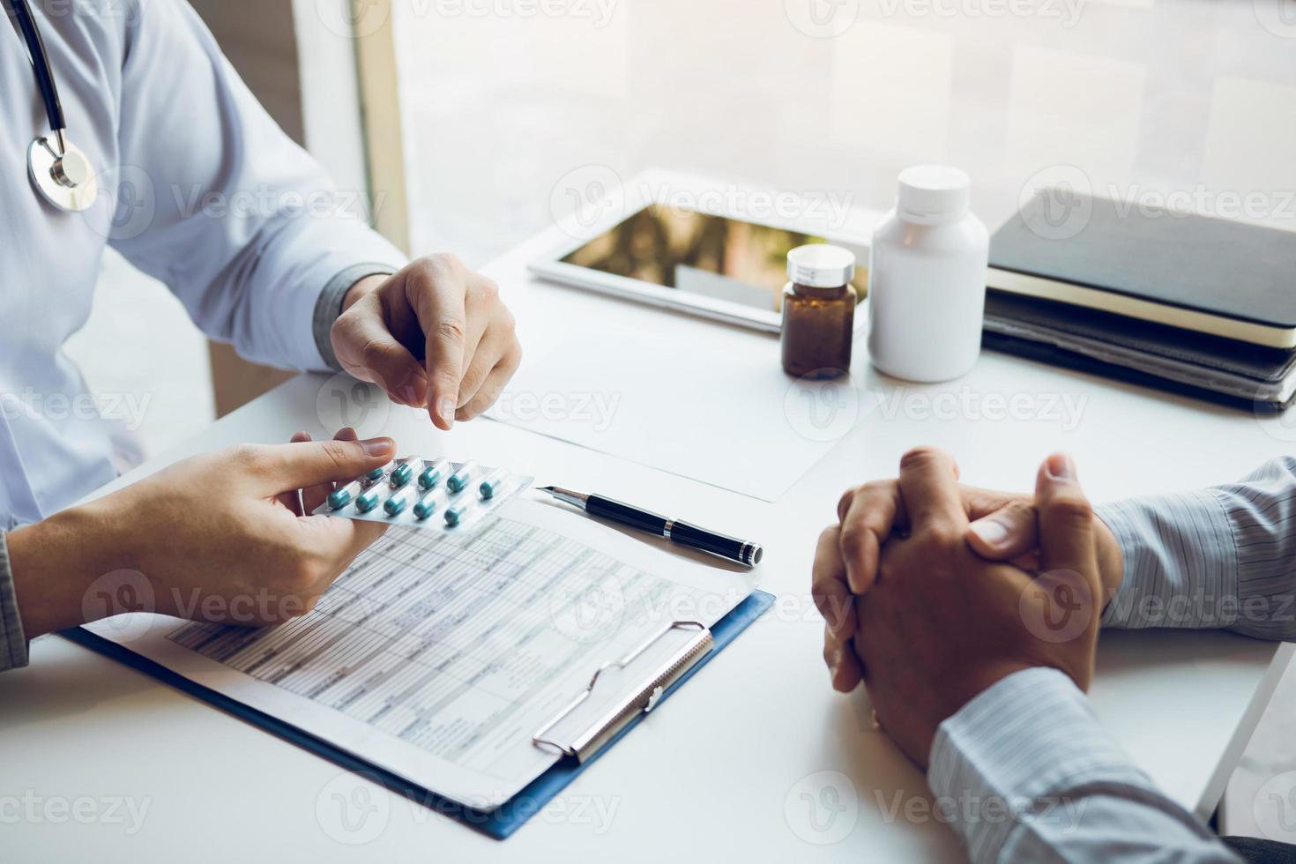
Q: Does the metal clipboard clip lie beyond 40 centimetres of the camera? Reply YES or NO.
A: YES
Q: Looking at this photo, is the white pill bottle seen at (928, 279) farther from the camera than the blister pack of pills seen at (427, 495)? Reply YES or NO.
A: YES
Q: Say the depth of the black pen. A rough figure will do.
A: 93 centimetres
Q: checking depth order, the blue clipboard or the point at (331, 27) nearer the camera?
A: the blue clipboard
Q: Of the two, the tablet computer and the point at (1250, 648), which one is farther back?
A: the tablet computer
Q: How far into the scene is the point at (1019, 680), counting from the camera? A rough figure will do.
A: 78 centimetres
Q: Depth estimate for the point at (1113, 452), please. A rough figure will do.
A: 101 centimetres
